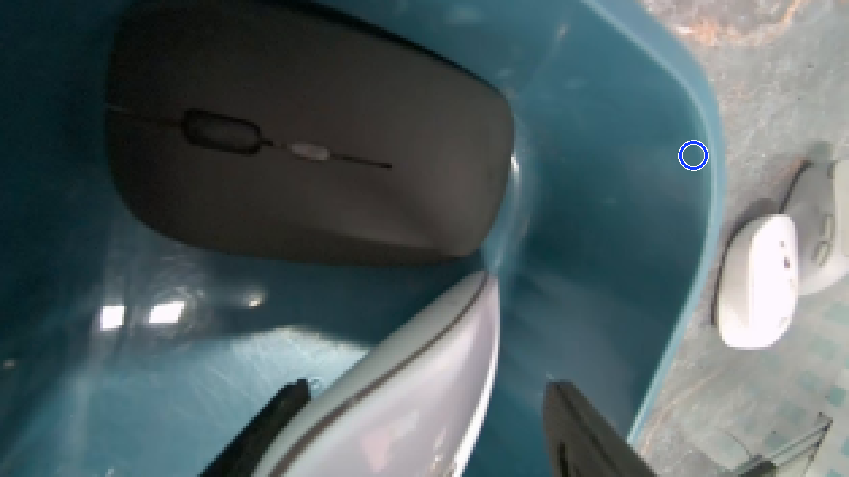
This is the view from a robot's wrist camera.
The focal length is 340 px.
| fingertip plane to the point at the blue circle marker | 1.8 cm |
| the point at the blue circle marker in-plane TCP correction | 6.6 cm to the right, 6.2 cm up |
